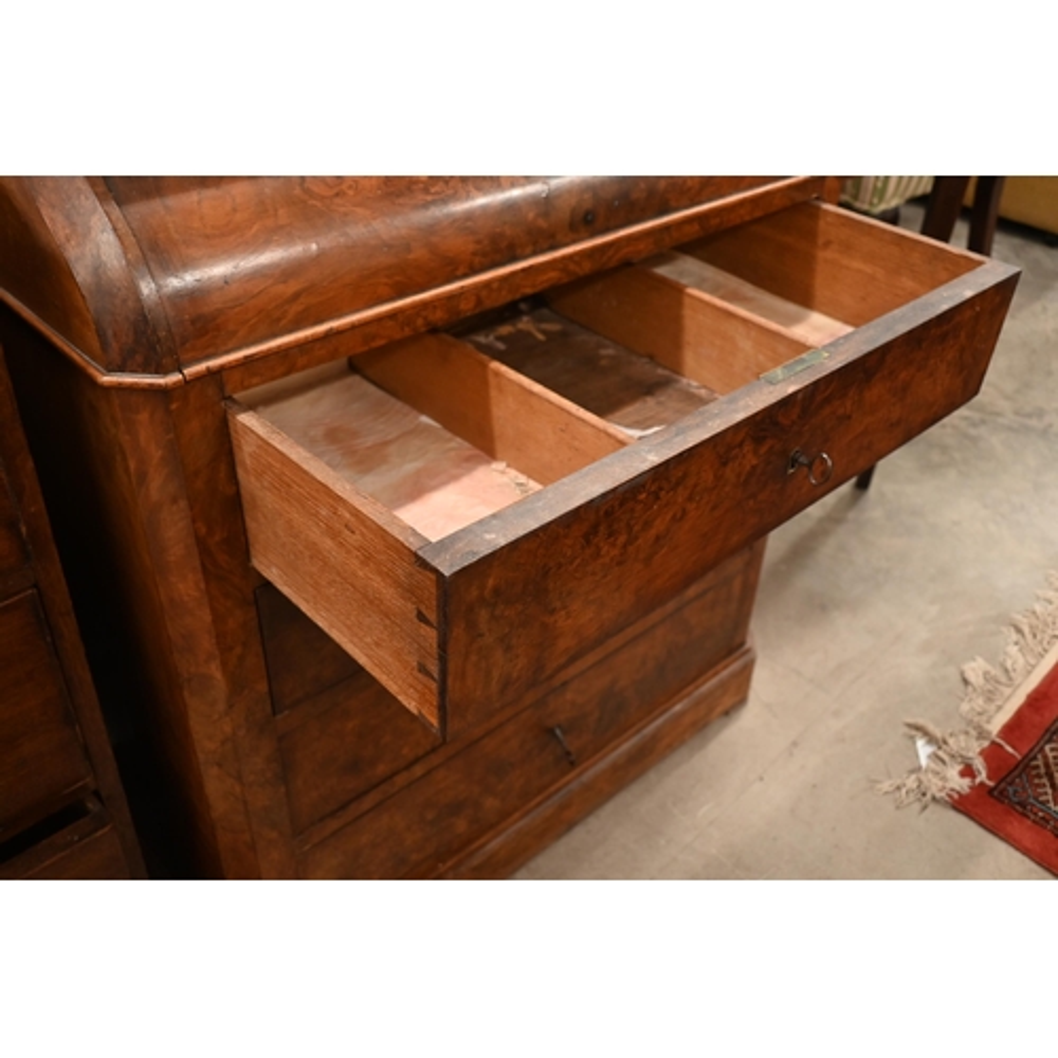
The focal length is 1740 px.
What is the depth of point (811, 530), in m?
2.922
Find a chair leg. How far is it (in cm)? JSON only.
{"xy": [984, 214], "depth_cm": 282.4}
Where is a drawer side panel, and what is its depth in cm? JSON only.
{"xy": [341, 566], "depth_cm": 156.8}
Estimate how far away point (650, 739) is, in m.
2.389
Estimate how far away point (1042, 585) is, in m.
2.780
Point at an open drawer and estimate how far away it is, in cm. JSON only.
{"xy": [597, 445], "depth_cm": 168.3}
